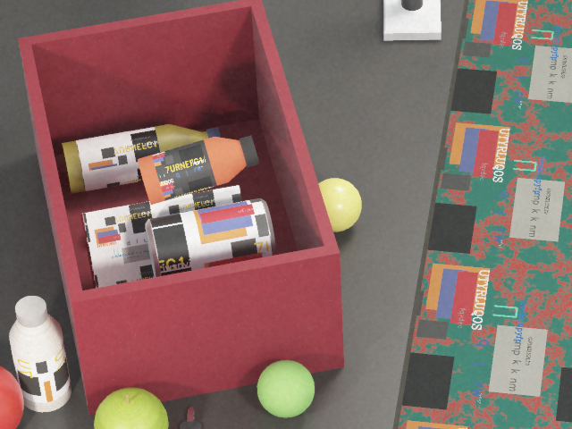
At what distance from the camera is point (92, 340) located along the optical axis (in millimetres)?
2358

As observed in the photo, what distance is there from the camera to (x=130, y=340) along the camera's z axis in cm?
236.9

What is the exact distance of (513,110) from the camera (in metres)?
3.890

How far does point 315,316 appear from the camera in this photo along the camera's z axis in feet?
7.882

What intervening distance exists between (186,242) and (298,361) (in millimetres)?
166

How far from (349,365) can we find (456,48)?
0.481 m

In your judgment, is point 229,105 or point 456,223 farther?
point 456,223

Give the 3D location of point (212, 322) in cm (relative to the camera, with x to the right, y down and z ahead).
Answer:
(-7.1, 10.4, 237.6)

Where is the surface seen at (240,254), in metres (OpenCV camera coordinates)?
(-0.045, 0.039, 2.422)

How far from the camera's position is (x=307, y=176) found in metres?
2.415

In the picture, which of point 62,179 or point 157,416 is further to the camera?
point 62,179

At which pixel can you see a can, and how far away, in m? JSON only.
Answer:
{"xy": [210, 237], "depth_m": 2.414}

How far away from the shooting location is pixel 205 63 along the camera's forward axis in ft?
8.649

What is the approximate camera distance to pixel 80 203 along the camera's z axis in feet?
8.645

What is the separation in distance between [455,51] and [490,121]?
1.106m

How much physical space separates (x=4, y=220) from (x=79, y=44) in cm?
20.9

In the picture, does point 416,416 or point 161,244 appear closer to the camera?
point 161,244

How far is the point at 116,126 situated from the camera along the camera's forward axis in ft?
8.776
